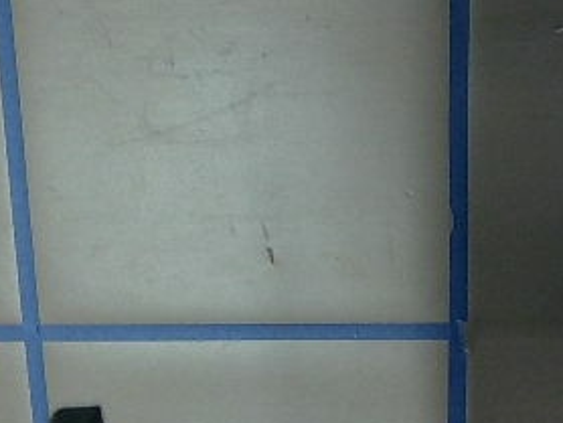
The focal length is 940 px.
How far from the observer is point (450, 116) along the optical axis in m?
0.482

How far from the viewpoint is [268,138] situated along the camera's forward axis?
496 millimetres

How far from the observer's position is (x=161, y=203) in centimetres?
51.2

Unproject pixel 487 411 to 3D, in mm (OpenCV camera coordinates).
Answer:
(114, 110, 528)

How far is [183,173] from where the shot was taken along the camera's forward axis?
506 millimetres

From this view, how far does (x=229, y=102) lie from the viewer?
1.613 feet

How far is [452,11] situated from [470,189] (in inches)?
3.71

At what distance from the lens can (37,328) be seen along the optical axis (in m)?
0.541

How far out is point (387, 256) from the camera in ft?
1.666

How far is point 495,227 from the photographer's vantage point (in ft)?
1.633

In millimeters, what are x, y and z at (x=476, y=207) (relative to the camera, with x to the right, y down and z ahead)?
(103, -2, 495)

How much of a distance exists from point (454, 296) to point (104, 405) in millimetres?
209

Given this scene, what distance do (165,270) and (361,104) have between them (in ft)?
0.468

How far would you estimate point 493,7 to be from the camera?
1.524 ft

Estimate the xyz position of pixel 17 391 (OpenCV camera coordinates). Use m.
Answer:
(-0.152, 0.103, 0.553)

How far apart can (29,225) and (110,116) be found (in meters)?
0.079

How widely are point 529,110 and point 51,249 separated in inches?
10.61

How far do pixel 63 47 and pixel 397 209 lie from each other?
0.646 ft
